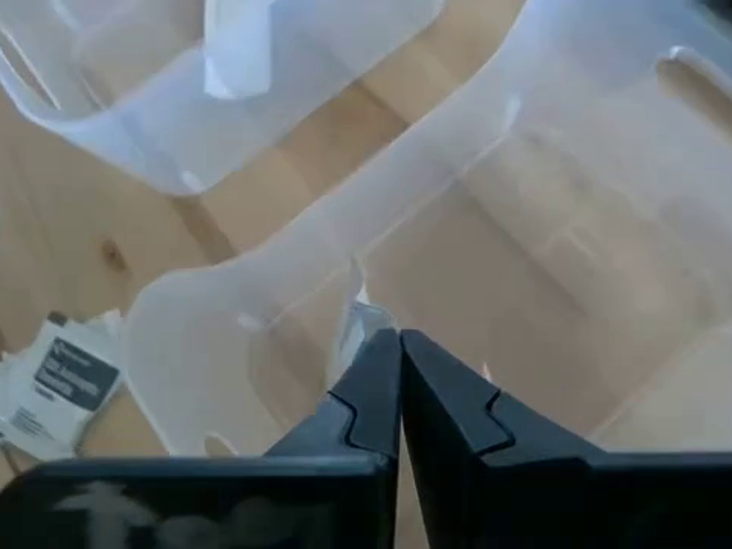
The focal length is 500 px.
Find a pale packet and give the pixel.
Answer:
(365, 330)

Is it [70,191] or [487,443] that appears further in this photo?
[70,191]

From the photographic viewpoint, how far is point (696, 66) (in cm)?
23.2

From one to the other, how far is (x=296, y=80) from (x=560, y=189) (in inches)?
5.38

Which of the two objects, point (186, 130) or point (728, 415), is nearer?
point (728, 415)

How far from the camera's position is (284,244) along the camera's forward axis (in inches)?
8.87

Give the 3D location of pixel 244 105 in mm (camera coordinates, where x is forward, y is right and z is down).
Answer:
(242, -59, -83)

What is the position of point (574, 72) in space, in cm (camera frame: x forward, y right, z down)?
(23.6, 9.9, -9.6)

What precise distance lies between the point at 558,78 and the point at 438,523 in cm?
22.1

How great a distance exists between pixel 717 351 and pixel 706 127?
4.00 inches

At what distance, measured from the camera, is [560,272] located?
0.700 ft

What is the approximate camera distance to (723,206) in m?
0.214

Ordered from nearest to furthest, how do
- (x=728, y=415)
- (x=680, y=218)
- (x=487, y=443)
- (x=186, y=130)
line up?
1. (x=487, y=443)
2. (x=728, y=415)
3. (x=680, y=218)
4. (x=186, y=130)

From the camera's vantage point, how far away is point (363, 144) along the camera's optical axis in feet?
0.774

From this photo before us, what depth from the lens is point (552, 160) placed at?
0.740 feet

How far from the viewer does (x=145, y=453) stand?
8.16 inches

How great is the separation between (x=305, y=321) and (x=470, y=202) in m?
0.090

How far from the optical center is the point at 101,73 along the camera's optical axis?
25.3 cm
